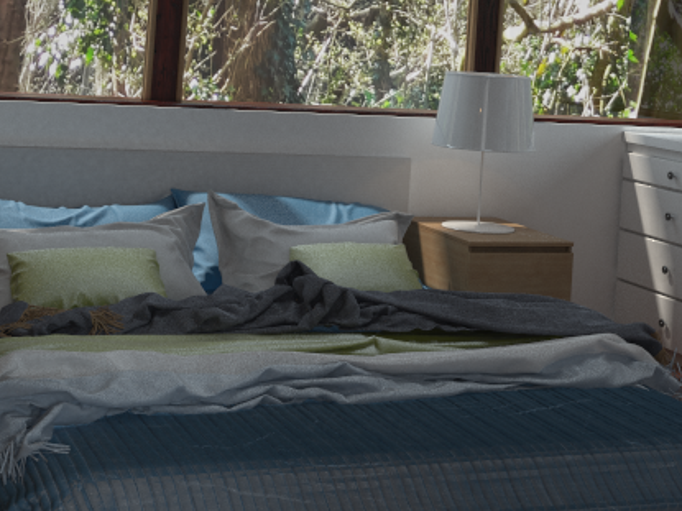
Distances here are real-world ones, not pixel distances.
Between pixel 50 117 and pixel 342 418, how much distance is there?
2059 mm

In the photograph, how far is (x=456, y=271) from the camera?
5.30 metres

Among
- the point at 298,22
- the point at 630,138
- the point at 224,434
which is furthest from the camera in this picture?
the point at 630,138

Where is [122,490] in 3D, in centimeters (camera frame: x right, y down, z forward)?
(-44, 47, 310)

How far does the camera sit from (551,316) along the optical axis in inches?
172

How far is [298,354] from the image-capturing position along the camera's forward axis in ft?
12.6

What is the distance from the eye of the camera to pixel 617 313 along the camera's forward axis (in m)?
6.18

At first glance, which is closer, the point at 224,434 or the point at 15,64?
the point at 224,434

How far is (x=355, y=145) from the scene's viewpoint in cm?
565

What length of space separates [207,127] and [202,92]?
18cm

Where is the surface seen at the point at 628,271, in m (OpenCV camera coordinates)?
(1.20, 0.06, 6.09)

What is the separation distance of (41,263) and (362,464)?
158cm

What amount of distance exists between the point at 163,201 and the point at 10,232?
0.69m

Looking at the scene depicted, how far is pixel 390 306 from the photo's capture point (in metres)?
4.29

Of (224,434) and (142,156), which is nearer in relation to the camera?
(224,434)

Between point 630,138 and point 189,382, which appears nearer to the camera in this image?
point 189,382

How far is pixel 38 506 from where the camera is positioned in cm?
307

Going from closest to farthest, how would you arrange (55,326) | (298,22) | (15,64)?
(55,326)
(15,64)
(298,22)

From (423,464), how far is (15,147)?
236 cm

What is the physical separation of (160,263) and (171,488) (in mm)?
1708

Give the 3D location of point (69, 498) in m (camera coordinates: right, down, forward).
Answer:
(-0.54, 0.47, 3.05)

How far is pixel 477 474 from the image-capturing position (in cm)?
339

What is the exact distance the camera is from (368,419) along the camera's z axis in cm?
365
